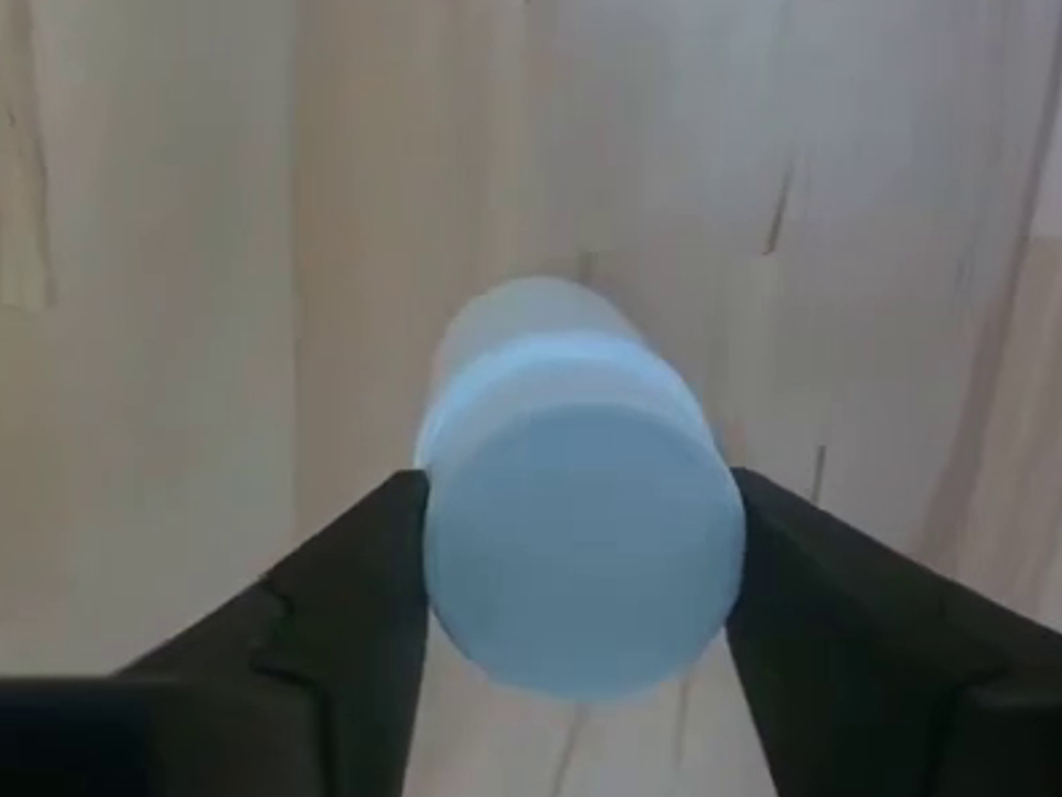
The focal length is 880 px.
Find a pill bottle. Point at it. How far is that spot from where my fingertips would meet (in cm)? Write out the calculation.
Where the fingertips would meet: pixel (578, 505), depth ≈ 10.9 cm
Pill bottle: pixel (583, 524), depth ≈ 9.3 cm
Ahead = object depth - fingertip depth = 9.3 - 10.9 = -1.6 cm
Right of the fingertips ≈ -0.1 cm
Down from the fingertips ≈ -0.1 cm
Distance = √(ahead² + right² + down²) = √((-1.6)² + (-0.1)² + (-0.1)²) = 1.6 cm
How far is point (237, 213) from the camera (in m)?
0.154
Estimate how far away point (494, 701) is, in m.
0.181
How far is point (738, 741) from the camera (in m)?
0.183
